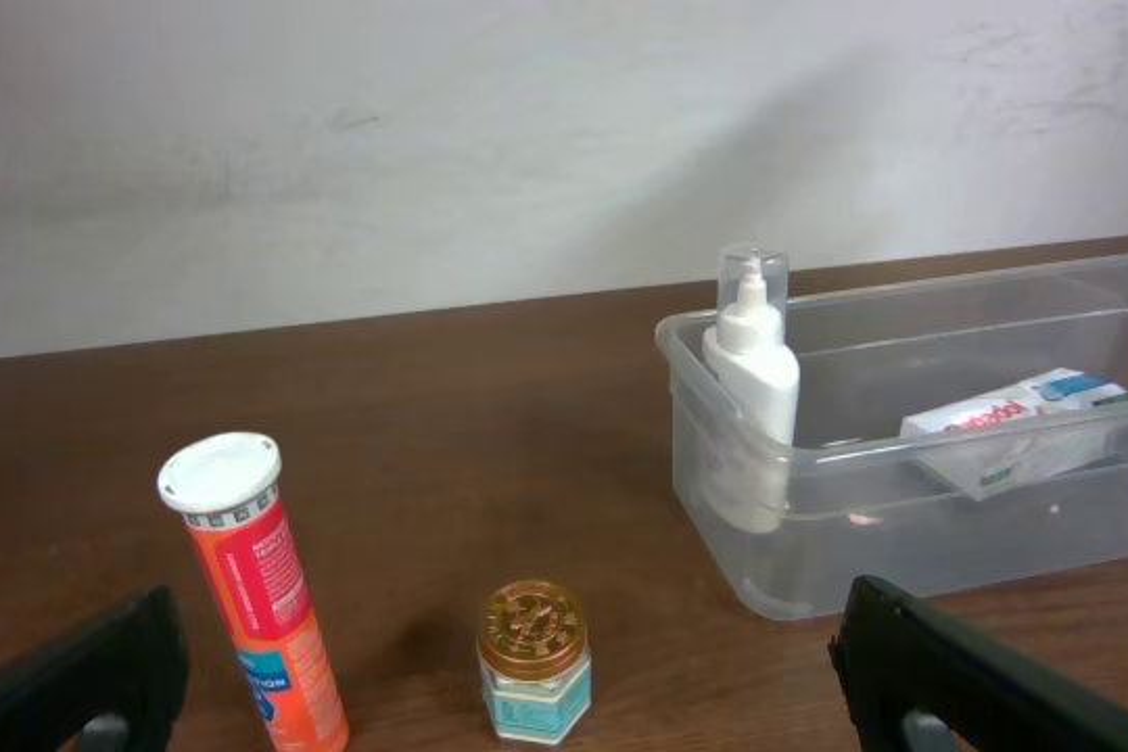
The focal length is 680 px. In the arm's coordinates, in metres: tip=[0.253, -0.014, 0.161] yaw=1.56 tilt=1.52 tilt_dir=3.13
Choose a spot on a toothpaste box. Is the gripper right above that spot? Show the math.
Toothpaste box: pixel (991, 466)
Where the gripper would land: below the image
Error right in the image ≈ 0.175 m
Error up in the image ≈ 0.141 m
Image right, in the arm's axes = (cos(yaw), sin(yaw)) = (cos(1.56), sin(1.56)) = (0.011, 1.000)
Image up, in the arm's axes = (-sin(yaw), cos(yaw)) = (-1.000, 0.011)
Move = error right × image right + error up × image up = 0.175 × (0.011, 1.000) + 0.141 × (-1.000, 0.011) = (-0.139, 0.177) m
Target = tip + move = (0.253, -0.014) + (-0.139, 0.177) = (0.114, 0.163) m
Distance to move = √((-0.139)² + 0.177²) = 0.225 m
Lined up (within 0.02 m)? 0.225 ≥ 0.02, so no
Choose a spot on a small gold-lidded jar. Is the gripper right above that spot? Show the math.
Small gold-lidded jar: pixel (531, 629)
Where the gripper would land: below the image
Error right in the image ≈ -0.001 m
Error up in the image ≈ 0.101 m
Image right, in the arm's axes = (cos(yaw), sin(yaw)) = (cos(1.56), sin(1.56)) = (0.011, 1.000)
Image up, in the arm's axes = (-sin(yaw), cos(yaw)) = (-1.000, 0.011)
Move = error right × image right + error up × image up = -0.001 × (0.011, 1.000) + 0.101 × (-1.000, 0.011) = (-0.101, 0.000) m
Target = tip + move = (0.253, -0.014) + (-0.101, 0.000) = (0.152, -0.014) m
Distance to move = √((-0.101)² + 0.000²) = 0.101 m
Lined up (within 0.02 m)? 0.101 ≥ 0.02, so no
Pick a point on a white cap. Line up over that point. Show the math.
White cap: pixel (220, 471)
Where the gripper would land: below the image
Error right in the image ≈ -0.088 m
Error up in the image ≈ 0.091 m
Image right, in the arm's axes = (cos(yaw), sin(yaw)) = (cos(1.56), sin(1.56)) = (0.011, 1.000)
Image up, in the arm's axes = (-sin(yaw), cos(yaw)) = (-1.000, 0.011)
Move = error right × image right + error up × image up = -0.088 × (0.011, 1.000) + 0.091 × (-1.000, 0.011) = (-0.092, -0.087) m
Target = tip + move = (0.253, -0.014) + (-0.092, -0.087) = (0.161, -0.101) m
Distance to move = √((-0.092)² + (-0.087)²) = 0.127 m
Already lined up (within 0.02 m)? 0.127 ≥ 0.02, so no
